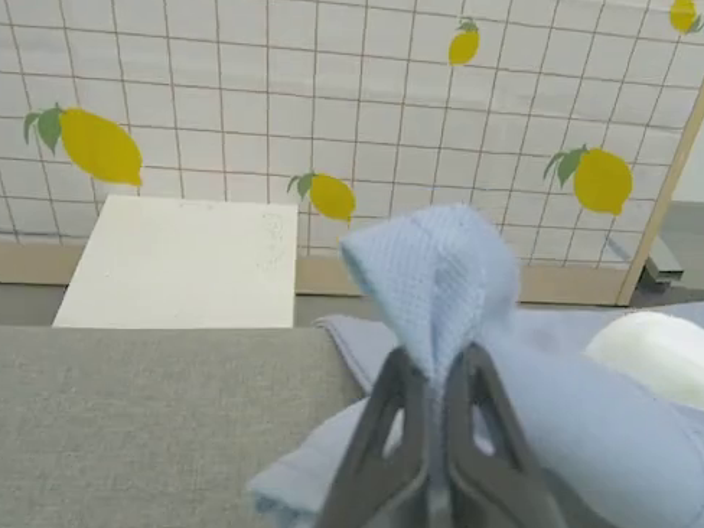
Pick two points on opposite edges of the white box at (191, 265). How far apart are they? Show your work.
Real size ≈ 22.1 cm
Edge pixels: (80, 259), (295, 271)
Apparent size = √((295 - 80)² + (271 - 259)²) = 215 px
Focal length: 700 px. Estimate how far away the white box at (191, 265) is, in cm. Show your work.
Distance from the camera = focal length · real size / apparent size = 700 · 22.1 / 215 = 72.0 cm
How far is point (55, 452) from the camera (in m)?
0.290
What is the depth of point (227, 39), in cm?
71.1
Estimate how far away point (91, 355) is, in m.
0.341
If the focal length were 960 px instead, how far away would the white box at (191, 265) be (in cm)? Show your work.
Distance from the camera = focal length · real size / apparent size = 960 · 22.1 / 215 = 98.7 cm
